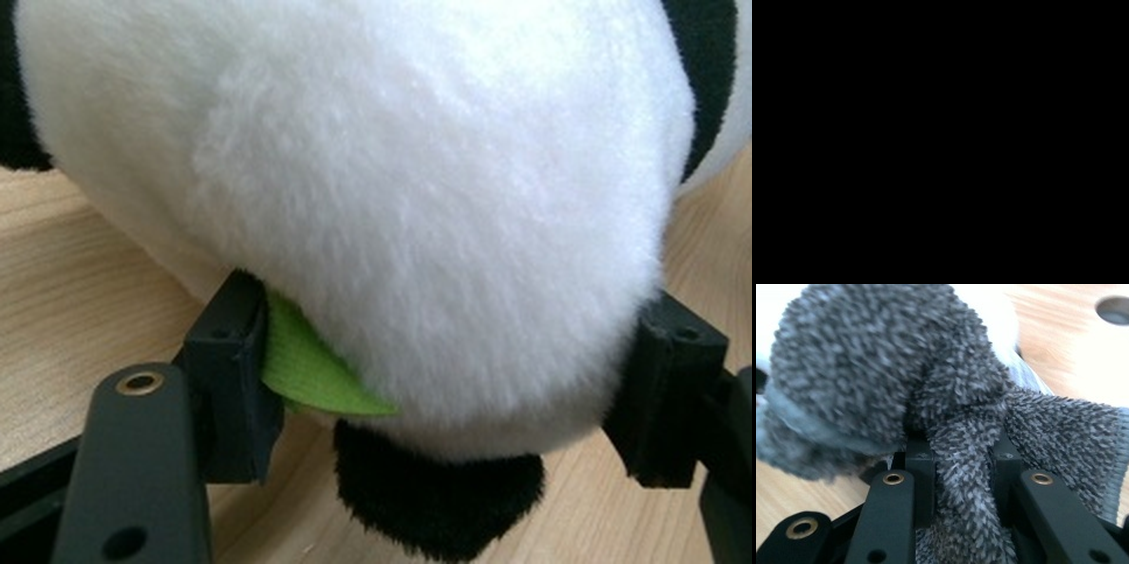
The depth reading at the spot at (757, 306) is 17.2 cm.
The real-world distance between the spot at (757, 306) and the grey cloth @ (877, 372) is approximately 15.2 cm.
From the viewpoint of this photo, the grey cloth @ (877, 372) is 8.7 cm away.
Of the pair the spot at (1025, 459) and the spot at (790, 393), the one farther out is the spot at (1025, 459).
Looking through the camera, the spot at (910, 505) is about 6.0 cm away.
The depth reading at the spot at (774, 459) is 7.9 cm.
